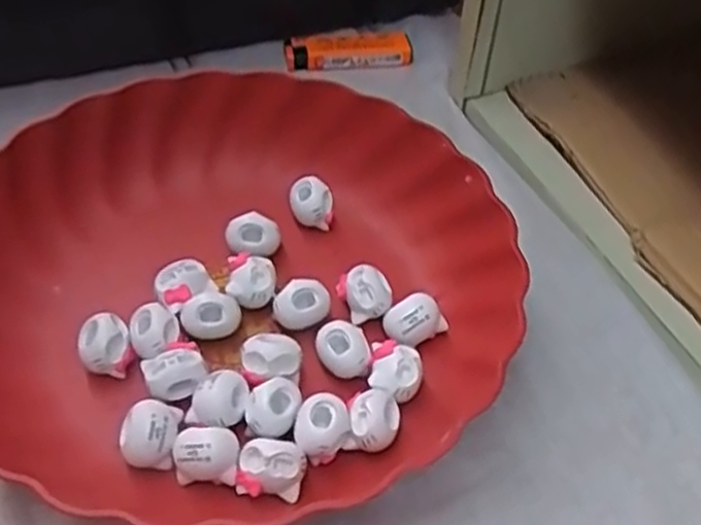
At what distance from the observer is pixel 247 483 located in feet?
0.981

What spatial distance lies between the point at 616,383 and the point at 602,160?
0.472 ft

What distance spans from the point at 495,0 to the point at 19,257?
0.940 ft

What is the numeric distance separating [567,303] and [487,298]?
60mm

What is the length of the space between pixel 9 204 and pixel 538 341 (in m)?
0.263

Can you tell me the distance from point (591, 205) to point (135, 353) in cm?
24.6

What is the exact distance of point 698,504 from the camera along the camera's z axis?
1.044 feet

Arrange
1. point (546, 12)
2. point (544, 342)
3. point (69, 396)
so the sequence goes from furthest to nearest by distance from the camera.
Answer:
1. point (546, 12)
2. point (544, 342)
3. point (69, 396)

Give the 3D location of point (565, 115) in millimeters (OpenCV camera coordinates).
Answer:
(127, -87, 468)

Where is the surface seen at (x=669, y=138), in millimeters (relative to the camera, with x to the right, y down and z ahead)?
(182, -71, 451)

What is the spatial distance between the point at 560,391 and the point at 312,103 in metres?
0.196

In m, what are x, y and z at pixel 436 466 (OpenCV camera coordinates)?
(0.035, 0.084, 0.320)

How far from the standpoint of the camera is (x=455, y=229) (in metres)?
0.387

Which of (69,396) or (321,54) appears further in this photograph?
(321,54)

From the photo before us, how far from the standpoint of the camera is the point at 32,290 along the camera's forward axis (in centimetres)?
37.2

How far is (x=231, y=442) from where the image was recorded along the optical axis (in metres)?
0.306

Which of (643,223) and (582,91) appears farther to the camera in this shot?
(582,91)

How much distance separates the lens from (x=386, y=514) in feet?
1.006

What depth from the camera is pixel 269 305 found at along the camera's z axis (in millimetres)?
367

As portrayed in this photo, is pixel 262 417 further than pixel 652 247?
No

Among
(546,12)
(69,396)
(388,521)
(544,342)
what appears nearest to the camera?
(388,521)

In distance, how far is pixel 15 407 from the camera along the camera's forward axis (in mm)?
316

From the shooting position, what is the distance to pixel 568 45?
48.4 cm
